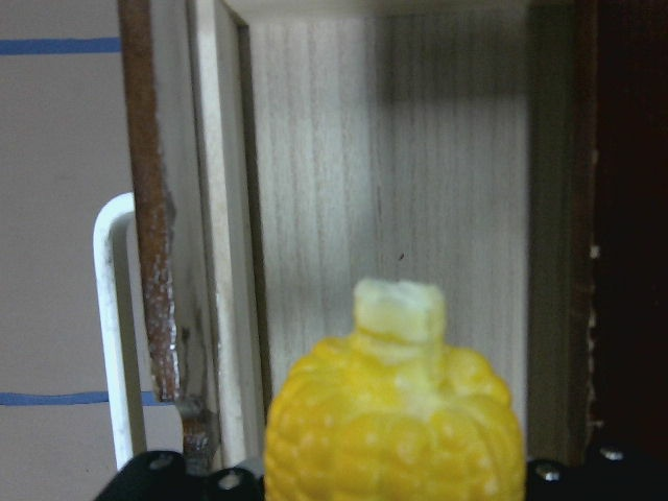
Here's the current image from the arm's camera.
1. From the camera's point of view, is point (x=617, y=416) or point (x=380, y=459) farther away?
point (x=617, y=416)
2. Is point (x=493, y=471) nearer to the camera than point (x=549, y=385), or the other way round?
point (x=493, y=471)
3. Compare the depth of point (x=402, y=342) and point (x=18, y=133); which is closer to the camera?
point (x=402, y=342)
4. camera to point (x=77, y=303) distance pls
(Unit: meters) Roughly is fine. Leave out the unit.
0.34
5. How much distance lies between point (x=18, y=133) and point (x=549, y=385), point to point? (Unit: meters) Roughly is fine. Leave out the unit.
0.35
